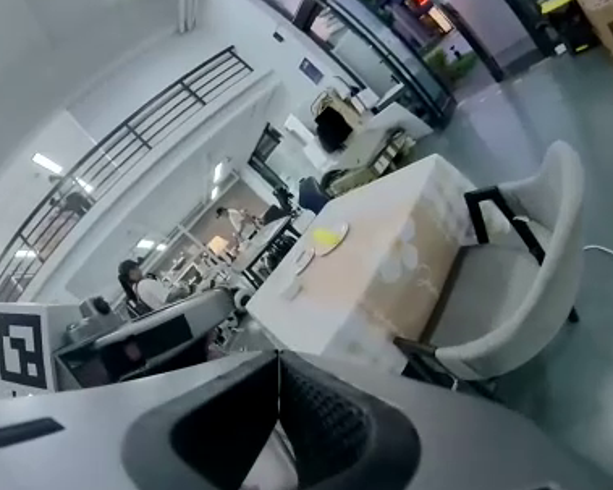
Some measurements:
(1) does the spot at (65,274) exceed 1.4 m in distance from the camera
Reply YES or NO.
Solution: YES
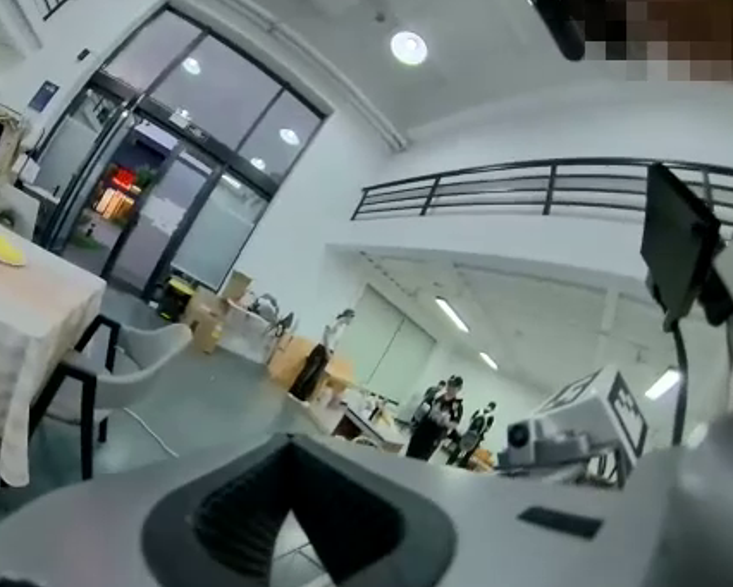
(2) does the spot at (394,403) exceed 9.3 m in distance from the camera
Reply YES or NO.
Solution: NO
